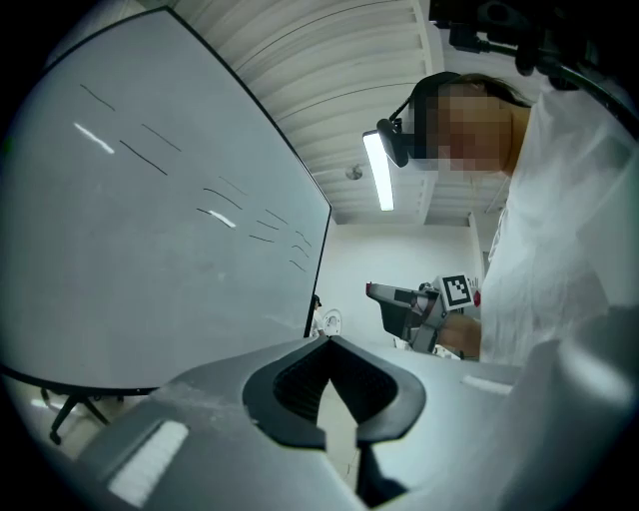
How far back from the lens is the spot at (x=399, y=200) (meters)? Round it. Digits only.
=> 2.26
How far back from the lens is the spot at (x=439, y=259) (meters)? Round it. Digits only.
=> 2.19
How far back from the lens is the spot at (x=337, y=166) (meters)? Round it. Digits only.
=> 1.89
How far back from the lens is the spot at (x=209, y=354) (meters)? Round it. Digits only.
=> 0.29
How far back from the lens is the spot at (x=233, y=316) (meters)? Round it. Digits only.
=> 0.36
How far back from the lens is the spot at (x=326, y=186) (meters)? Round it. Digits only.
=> 2.32
